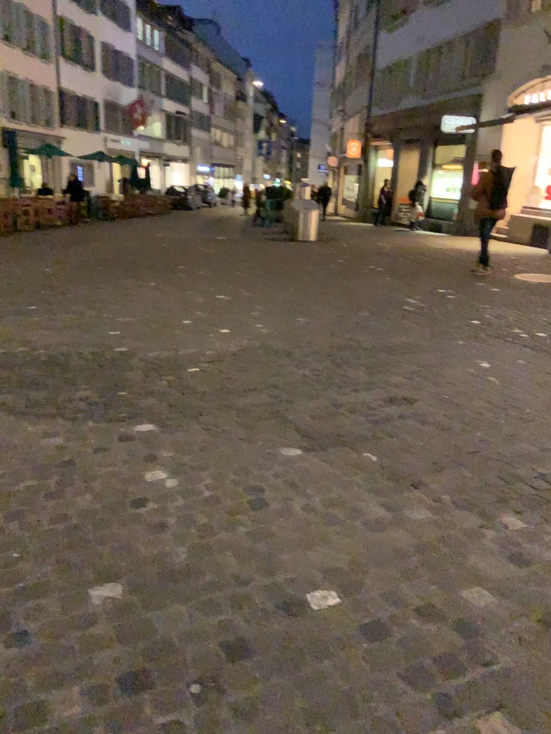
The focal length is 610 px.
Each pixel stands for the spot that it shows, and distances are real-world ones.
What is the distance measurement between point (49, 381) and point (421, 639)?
9.68 ft

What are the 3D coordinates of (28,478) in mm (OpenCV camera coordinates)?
(-1079, 527, 2678)

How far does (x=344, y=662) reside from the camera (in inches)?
65.9

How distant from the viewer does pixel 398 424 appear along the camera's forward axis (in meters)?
3.27

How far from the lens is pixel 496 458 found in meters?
2.90

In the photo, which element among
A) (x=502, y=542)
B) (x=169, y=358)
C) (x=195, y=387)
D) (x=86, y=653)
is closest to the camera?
(x=86, y=653)

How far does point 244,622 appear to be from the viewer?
5.96 ft

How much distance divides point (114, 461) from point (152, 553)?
78 centimetres

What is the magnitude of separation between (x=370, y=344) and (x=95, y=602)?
332cm

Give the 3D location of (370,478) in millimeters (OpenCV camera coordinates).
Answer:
(423, 529, 2689)

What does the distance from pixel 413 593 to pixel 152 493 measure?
3.74 ft

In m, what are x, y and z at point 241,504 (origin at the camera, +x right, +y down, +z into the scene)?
(-0.13, 0.59, 2.47)

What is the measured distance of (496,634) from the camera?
179 centimetres

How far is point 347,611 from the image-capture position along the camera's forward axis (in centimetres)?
187

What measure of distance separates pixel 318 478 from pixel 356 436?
20.1 inches

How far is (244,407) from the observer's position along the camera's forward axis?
350cm

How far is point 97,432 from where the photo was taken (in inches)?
124

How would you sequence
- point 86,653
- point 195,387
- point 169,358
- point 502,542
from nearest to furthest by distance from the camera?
point 86,653 < point 502,542 < point 195,387 < point 169,358

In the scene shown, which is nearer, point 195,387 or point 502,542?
point 502,542

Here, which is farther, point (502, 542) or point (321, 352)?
point (321, 352)

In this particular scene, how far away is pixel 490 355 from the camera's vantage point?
15.0ft

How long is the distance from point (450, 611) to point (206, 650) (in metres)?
0.75
